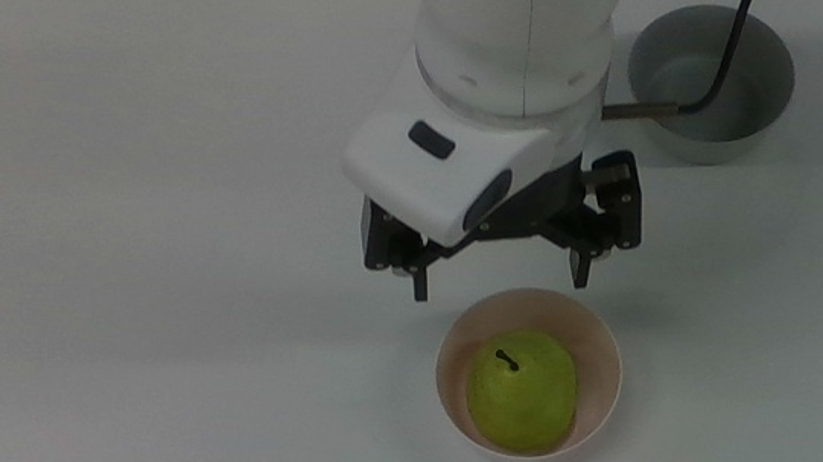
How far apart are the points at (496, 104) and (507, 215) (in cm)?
9.6
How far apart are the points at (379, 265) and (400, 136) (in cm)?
15.2
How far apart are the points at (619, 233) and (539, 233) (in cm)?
5.0
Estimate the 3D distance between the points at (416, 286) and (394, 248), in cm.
4.3
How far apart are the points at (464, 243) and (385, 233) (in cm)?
4.2
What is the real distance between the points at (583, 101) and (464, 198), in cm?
6.7
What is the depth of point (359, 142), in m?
0.591
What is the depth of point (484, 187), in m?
0.584
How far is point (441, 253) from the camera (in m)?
0.722
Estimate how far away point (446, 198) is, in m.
0.581
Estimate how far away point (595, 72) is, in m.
0.582
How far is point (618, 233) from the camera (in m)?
0.739
